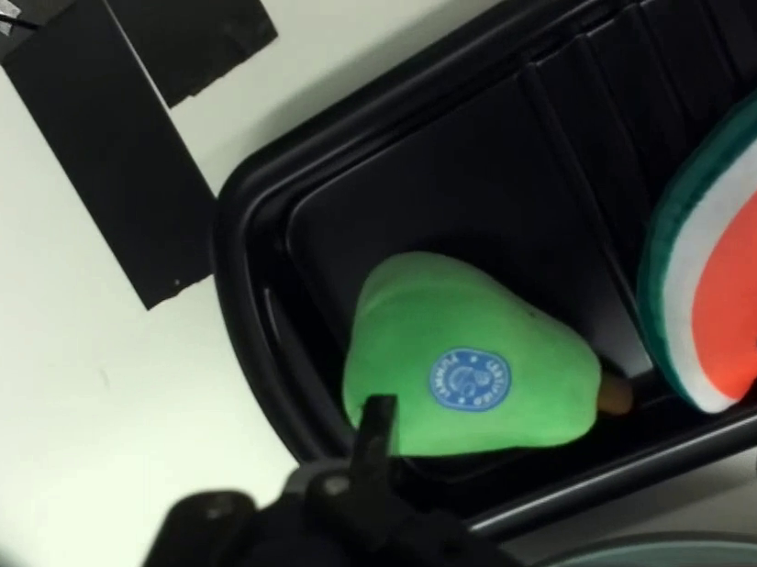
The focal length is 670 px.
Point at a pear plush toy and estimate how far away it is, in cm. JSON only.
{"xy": [491, 372], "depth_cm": 17.9}
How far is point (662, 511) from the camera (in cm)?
25.2
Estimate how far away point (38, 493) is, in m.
0.303
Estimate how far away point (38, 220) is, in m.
0.269
